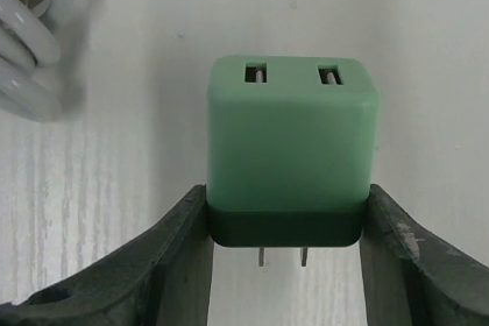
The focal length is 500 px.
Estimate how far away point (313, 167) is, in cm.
11.8
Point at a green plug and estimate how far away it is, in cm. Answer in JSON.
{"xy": [292, 105], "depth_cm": 11.1}
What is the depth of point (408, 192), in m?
0.197
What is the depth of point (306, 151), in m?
0.116
